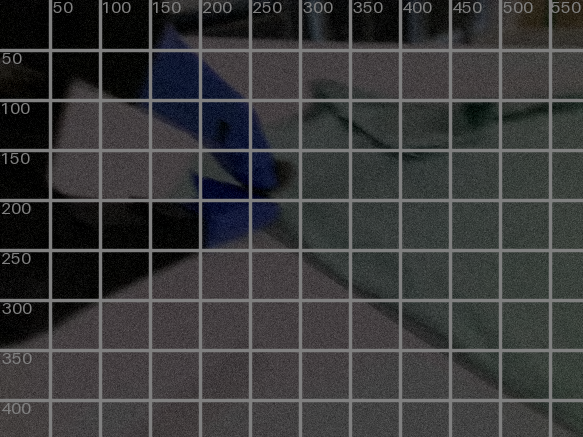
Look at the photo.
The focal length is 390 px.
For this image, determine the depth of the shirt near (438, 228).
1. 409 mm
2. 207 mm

2. 207 mm

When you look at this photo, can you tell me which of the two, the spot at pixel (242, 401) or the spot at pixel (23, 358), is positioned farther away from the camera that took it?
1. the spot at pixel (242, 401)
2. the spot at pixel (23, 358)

2. the spot at pixel (23, 358)

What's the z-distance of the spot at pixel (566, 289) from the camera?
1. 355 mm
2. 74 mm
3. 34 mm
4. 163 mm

4. 163 mm

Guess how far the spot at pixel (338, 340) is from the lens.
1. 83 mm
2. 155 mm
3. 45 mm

2. 155 mm

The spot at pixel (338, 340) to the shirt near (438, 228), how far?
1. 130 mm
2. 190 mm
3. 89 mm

3. 89 mm

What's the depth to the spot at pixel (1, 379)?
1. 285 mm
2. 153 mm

2. 153 mm

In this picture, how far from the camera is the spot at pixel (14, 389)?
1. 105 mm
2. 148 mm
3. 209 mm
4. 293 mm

2. 148 mm

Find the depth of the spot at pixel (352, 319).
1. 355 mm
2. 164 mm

2. 164 mm

